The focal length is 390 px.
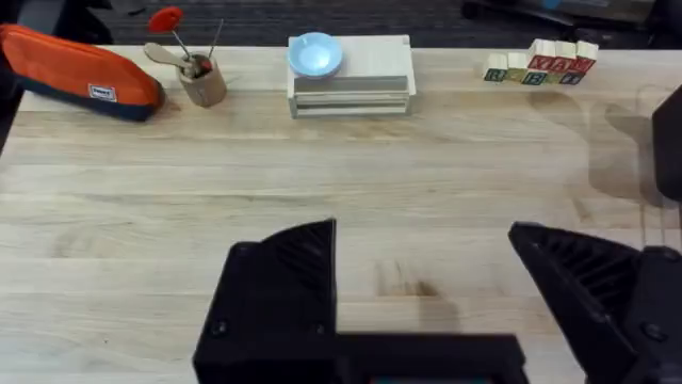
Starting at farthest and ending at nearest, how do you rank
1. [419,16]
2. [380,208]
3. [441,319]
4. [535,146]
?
[419,16] → [535,146] → [380,208] → [441,319]

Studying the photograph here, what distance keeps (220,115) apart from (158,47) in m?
0.124

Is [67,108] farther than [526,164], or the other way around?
[67,108]

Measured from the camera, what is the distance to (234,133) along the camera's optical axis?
592 mm

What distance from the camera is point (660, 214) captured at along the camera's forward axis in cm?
54.1

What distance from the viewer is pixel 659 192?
1.820 feet

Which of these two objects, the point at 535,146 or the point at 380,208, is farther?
the point at 535,146

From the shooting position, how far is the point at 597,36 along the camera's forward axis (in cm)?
149.3

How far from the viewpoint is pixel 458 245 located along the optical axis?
1.718 ft

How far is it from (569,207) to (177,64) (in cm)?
59.4

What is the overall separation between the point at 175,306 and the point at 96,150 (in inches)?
10.77

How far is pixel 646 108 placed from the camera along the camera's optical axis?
2.002 ft

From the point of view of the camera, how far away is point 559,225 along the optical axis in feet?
1.750

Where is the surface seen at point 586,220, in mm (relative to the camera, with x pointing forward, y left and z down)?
(538, -345, 34)

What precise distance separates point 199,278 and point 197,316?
47mm

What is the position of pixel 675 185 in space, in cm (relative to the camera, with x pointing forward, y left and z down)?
(49.7, -43.2, -1.4)

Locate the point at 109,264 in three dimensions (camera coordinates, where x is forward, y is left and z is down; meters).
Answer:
(0.514, 0.303, 0.090)

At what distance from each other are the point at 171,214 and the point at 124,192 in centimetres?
8.0

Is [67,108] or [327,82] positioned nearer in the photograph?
[327,82]

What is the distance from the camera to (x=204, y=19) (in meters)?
1.548

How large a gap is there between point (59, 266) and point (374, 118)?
484 mm

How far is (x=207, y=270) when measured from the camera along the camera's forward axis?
0.511 m

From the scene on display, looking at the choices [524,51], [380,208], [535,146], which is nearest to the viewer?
[380,208]
